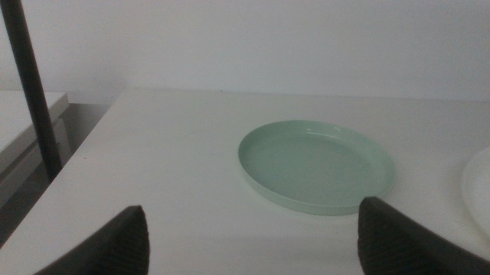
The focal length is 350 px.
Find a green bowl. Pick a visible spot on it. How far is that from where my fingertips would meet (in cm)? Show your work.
Where the fingertips would meet: at (256, 227), depth ≈ 11.9 cm
Green bowl: at (317, 165), depth ≈ 42.9 cm
Forward = object depth - fingertip depth = 42.9 - 11.9 = 31.0 cm
Right of the fingertips ≈ 8.6 cm
Down from the fingertips ≈ 0.3 cm
Distance = sqrt(forward^2 + right^2 + down^2) = sqrt(31.0^2 + 8.6^2 + 0.3^2) = 32.2 cm
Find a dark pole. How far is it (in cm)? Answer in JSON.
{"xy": [32, 84], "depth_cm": 37.0}
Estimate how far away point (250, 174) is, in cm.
40.5
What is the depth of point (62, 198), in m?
0.358
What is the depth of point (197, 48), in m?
0.586
